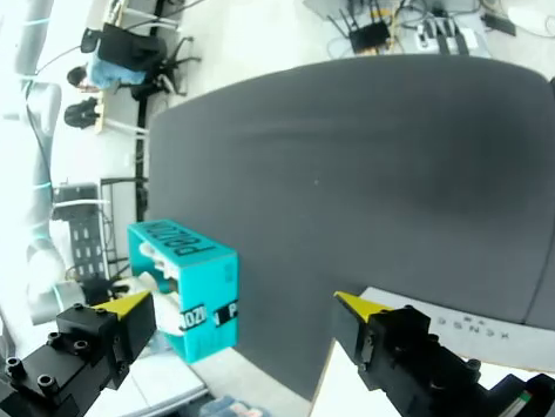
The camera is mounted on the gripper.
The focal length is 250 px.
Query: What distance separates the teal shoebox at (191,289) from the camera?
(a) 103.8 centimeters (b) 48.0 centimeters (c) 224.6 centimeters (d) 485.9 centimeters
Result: b
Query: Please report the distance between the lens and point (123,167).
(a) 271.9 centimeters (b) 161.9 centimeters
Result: a
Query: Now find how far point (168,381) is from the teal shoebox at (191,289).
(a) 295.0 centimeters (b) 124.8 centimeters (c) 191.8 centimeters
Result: a
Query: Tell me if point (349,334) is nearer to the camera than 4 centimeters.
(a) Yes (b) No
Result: b
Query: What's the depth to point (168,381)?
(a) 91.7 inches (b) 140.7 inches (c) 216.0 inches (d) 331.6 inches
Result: a
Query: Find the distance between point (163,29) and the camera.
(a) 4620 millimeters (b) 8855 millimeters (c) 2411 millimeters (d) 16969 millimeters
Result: c
